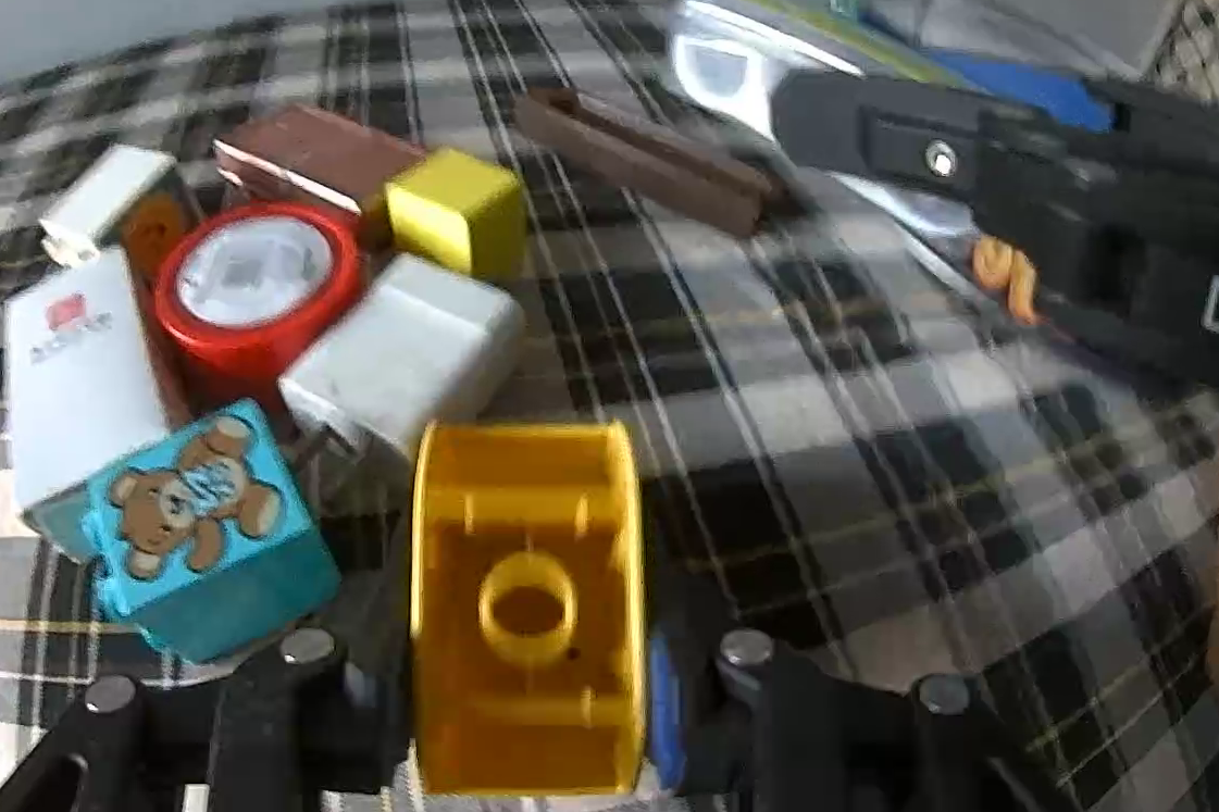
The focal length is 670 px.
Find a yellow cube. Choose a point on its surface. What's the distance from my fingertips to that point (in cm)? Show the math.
Where the fingertips would meet: pixel (524, 529), depth ≈ 13.1 cm
Yellow cube: pixel (455, 211), depth ≈ 16.5 cm
Ahead = object depth - fingertip depth = 16.5 - 13.1 = 3.4 cm
Right of the fingertips ≈ -1.8 cm
Down from the fingertips ≈ -7.1 cm
Straight-line distance = √(ahead² + right² + down²) = √(3.4² + (-1.8)² + (-7.1)²) = 8.1 cm
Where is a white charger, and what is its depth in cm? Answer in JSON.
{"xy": [406, 363], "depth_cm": 14.2}
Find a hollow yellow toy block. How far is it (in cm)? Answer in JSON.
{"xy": [527, 597], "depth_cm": 9.4}
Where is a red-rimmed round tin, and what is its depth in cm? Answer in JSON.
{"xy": [259, 292], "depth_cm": 15.0}
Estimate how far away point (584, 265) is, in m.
0.196
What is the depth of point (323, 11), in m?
0.342
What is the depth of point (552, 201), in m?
0.217
